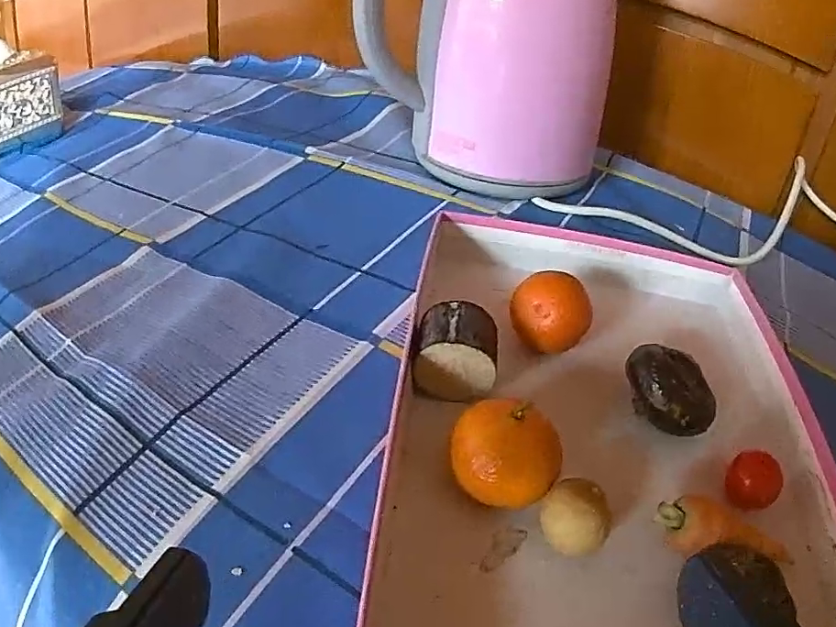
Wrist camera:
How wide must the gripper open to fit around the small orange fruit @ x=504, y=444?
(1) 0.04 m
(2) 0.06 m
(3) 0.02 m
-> (1)
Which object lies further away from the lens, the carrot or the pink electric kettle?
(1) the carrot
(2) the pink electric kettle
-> (2)
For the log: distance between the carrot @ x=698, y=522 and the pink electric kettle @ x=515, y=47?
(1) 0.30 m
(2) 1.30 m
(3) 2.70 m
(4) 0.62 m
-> (1)
